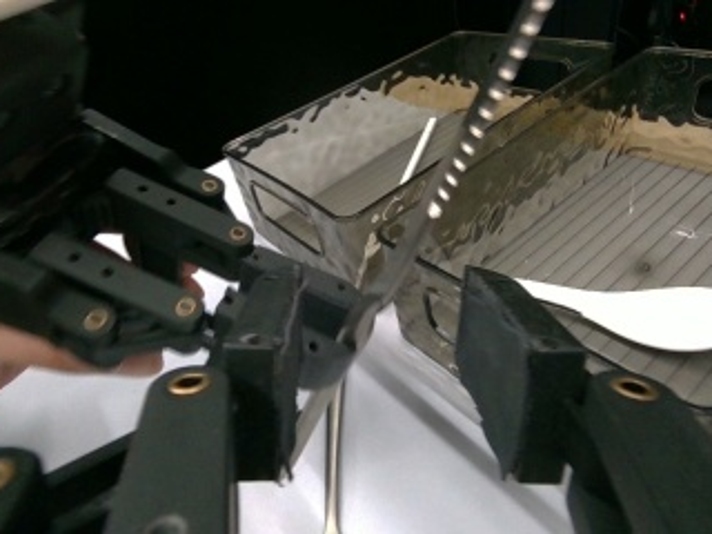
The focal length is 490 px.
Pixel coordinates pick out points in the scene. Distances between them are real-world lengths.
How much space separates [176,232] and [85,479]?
0.102m

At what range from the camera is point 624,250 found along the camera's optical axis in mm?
302

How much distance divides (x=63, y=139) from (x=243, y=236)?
0.064 m

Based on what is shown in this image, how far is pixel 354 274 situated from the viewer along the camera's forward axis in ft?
0.926

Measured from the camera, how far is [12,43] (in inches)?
4.68

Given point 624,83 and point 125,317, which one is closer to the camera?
point 125,317

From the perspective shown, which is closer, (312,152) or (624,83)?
(624,83)

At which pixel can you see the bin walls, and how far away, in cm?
(528, 176), 31.9 cm

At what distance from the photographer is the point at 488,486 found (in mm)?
212

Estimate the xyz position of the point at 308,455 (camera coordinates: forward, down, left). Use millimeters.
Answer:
(241, 94, 24)

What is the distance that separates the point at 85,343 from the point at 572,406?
0.109m

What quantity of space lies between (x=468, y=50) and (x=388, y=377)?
1.092 ft

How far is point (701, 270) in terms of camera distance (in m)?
0.278

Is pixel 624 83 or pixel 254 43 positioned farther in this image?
pixel 254 43

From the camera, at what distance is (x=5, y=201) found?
0.418ft

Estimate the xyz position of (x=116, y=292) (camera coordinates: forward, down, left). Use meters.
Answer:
(0.122, 0.007, 0.062)

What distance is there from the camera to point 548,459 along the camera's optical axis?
0.072 metres

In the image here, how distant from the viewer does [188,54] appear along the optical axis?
68.5cm
